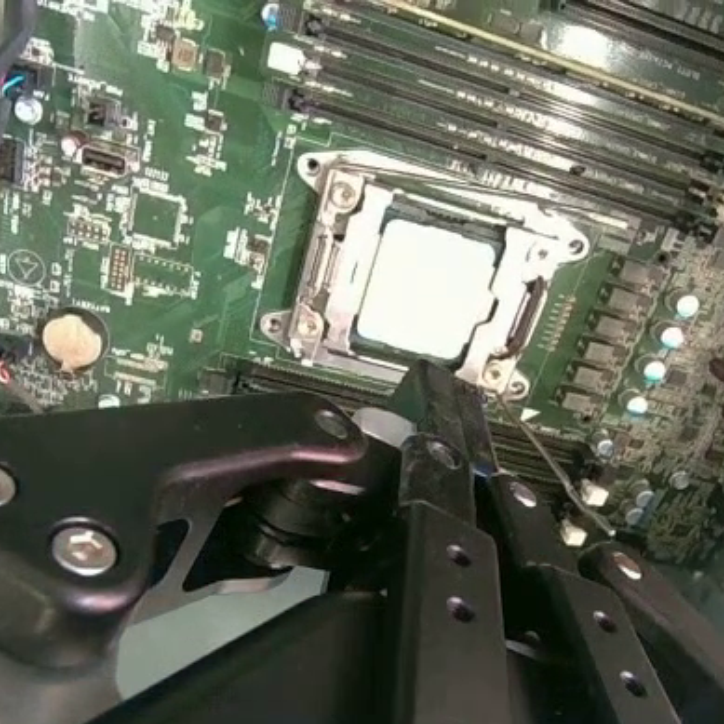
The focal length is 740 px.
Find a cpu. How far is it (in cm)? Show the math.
Pixel: (429, 287)
Edges: (412, 352), (448, 230)
Apparent size = √((448 − 412)² + (352 − 230)²) = 127 px
Real size ≈ 4.4 cm
Distance from the camera = focal length × real size ÷ apparent size = 740 × 4.4 ÷ 127 = 25.6 cm
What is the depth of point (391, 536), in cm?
10.4
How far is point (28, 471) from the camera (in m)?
0.078
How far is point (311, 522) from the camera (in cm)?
11.3
